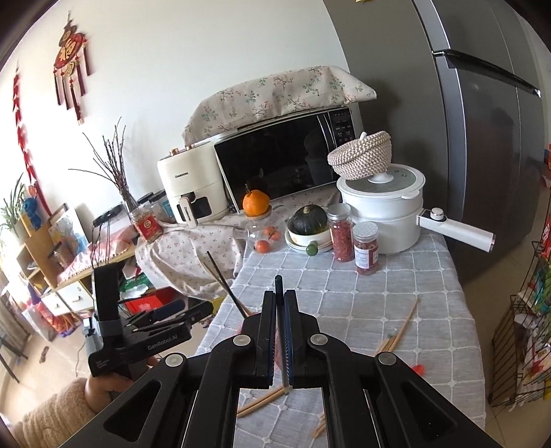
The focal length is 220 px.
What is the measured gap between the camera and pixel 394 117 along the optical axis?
639 millimetres

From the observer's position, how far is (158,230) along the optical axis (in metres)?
0.833

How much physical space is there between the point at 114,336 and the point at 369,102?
40.21 inches

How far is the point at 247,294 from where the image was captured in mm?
553

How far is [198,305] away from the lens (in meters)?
0.242

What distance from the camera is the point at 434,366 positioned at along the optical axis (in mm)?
241

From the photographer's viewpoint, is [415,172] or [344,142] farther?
[344,142]

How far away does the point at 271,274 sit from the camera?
1.957 ft

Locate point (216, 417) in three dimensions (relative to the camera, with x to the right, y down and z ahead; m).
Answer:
(-0.016, 0.050, 0.040)

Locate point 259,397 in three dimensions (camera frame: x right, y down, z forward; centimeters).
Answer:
(-3.1, 30.9, 30.5)

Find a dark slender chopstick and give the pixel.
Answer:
(278, 288)

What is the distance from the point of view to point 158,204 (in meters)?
0.843

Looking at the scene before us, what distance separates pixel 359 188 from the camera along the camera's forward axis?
1.636 feet

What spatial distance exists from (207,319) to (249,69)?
3.622 ft

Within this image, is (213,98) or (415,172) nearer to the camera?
(415,172)

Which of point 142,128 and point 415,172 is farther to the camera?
point 142,128

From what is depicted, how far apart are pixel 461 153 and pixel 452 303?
0.373 metres

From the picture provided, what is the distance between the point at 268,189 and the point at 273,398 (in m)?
0.597
